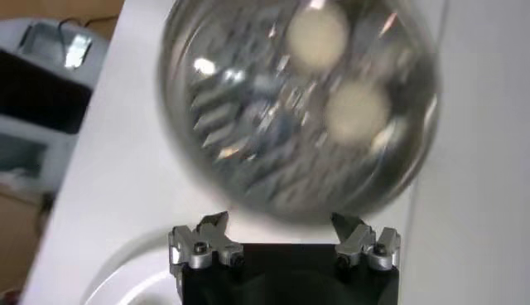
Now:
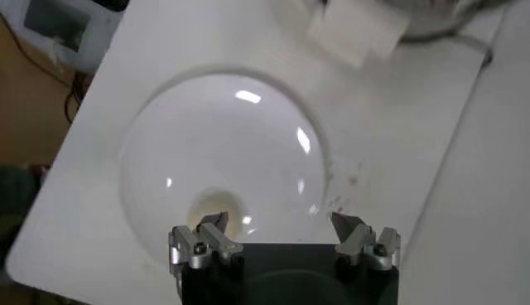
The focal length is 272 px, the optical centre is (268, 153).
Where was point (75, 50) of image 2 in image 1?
[36, 178]
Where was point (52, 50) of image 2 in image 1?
[13, 181]
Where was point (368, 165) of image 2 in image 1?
hidden
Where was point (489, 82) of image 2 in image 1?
[427, 178]
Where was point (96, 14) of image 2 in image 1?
[54, 140]
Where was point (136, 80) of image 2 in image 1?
[76, 265]
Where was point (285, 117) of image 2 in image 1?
hidden
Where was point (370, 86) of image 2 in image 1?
hidden
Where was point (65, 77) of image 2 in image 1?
[31, 200]
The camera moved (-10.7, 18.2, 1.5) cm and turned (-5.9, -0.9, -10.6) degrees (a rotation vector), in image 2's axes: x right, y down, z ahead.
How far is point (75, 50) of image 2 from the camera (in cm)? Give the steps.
Match in image 1: (36, 178)
Lens distortion: small
Without the rotation = (36, 178) rotated by (5.9, 0.9, 10.6) degrees = (44, 108)
Parallax in y = 108 - 50 = 58 px
Pixels from centre = 108 - 153 = -45 px
Depth = (focal length * move down - pixels from centre * move ahead) / parallax = (272 * 18.2 - (-45) * 1.5) / 58 = (4950.4 - (-67.5)) / 58 = 5017.9 / 58 = 86.5 cm
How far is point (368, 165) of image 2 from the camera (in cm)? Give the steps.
Match in image 1: hidden, so can't triangulate
Depth ≈ 47.9 cm
